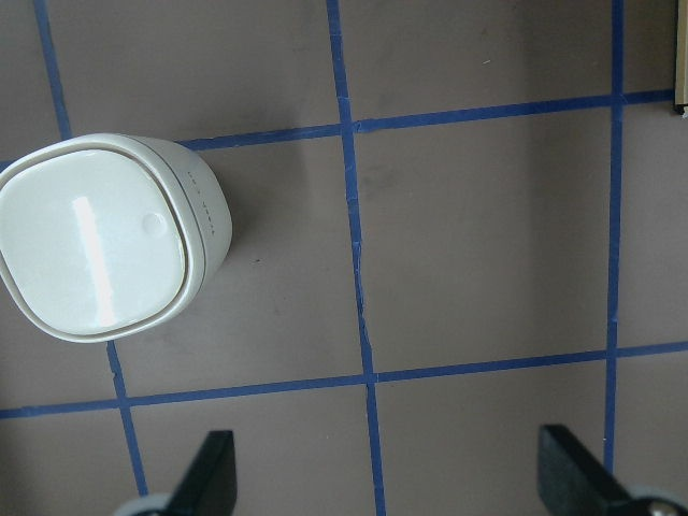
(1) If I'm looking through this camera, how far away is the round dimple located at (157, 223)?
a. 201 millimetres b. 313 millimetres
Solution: b
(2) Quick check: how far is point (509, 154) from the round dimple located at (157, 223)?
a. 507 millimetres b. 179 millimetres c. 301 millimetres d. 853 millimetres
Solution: c
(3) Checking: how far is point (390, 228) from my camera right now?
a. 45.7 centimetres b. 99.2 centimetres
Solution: a
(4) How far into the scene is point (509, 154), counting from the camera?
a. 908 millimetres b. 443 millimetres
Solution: b
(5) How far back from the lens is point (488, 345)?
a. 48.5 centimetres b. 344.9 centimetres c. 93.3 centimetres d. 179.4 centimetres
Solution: a
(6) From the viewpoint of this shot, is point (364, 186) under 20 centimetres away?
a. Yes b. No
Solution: b
